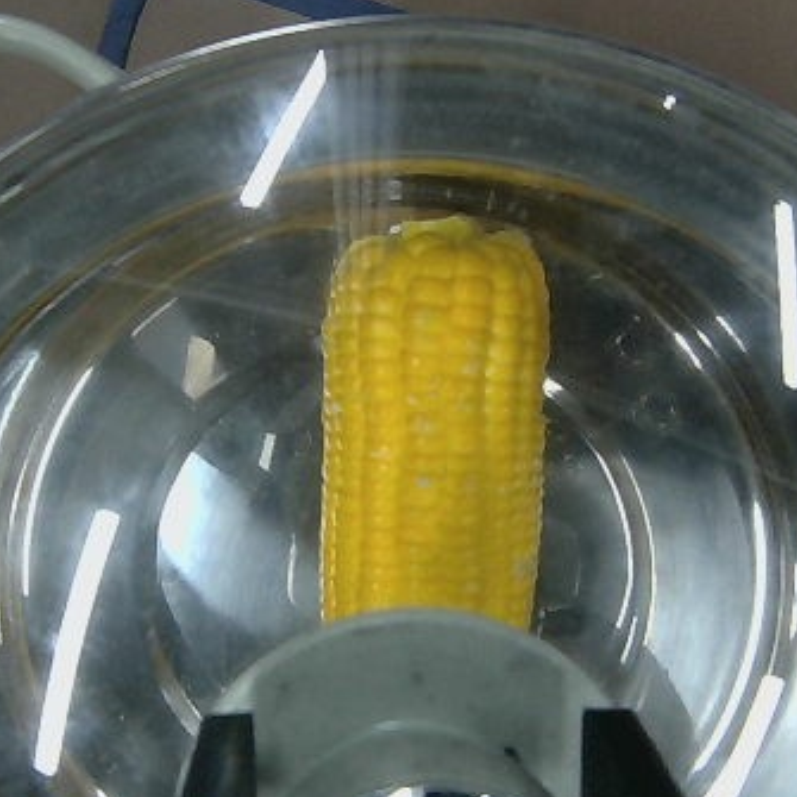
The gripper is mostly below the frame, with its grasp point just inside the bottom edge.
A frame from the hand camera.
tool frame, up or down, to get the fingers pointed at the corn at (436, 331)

Up

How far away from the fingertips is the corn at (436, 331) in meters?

Roughly 0.092 meters

